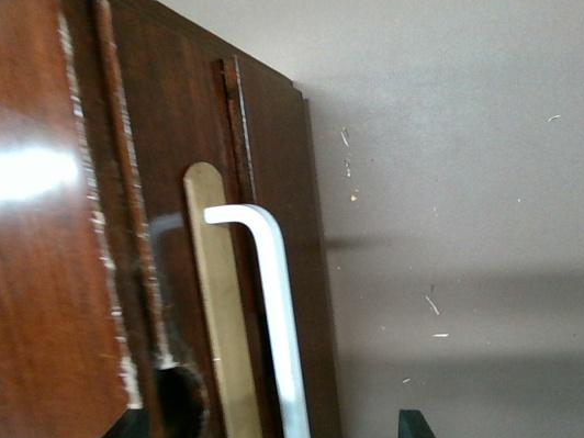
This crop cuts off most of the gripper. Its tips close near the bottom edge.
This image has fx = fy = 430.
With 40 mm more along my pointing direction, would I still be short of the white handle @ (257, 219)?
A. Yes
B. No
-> B
